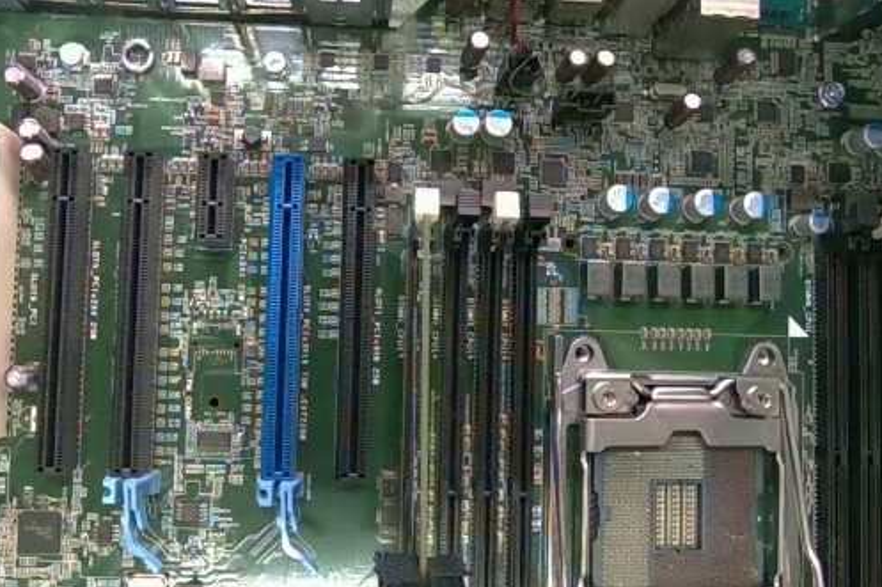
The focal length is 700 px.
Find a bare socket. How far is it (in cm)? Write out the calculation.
Position in the image: (677, 504)
Edges: (547, 508), (808, 518)
Apparent size = √((808 − 547)² + (518 − 508)²) = 261 px
True size ≈ 7.9 cm
Depth = focal length × true size / apparent size = 700 × 7.9 / 261 = 21.2 cm
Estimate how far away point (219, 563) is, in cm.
19.8
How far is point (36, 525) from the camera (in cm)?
19.5
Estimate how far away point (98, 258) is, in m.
0.200
